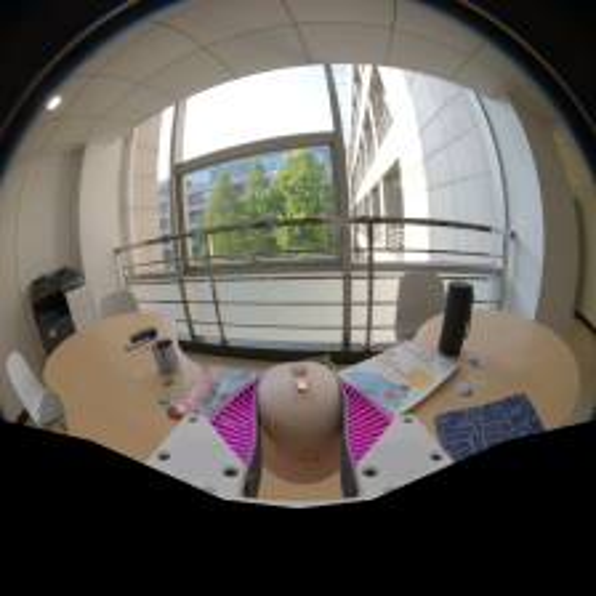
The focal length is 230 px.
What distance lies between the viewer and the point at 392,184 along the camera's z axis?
6.360ft

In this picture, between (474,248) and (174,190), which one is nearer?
(474,248)

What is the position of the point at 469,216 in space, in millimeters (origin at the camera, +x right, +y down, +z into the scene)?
(1961, -920, 1997)

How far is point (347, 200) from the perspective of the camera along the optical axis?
158.6cm

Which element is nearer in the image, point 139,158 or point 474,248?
point 474,248

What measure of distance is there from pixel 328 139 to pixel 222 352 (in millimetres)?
2082

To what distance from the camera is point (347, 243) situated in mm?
1671

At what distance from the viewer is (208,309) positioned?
213.0 centimetres

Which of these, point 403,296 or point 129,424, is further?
point 403,296

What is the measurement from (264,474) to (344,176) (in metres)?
1.754

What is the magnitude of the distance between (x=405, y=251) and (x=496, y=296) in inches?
43.17

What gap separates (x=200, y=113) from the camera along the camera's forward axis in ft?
5.225

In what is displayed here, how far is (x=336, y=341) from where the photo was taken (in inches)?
76.15

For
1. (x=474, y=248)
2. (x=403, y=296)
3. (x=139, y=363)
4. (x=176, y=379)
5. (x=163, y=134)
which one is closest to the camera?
(x=176, y=379)

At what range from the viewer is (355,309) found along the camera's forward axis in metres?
1.820

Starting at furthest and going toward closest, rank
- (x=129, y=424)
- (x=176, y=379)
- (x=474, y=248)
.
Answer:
(x=474, y=248) > (x=176, y=379) > (x=129, y=424)

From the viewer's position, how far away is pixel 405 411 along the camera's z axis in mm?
400

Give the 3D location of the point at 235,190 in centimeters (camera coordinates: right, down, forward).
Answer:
(-52.5, -89.2, 175.1)

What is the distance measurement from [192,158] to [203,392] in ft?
6.858

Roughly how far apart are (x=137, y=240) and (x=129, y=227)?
0.215 meters

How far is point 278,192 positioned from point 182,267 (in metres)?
1.158

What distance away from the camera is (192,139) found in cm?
170.2

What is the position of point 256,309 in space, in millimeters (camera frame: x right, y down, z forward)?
(-357, 109, 1979)
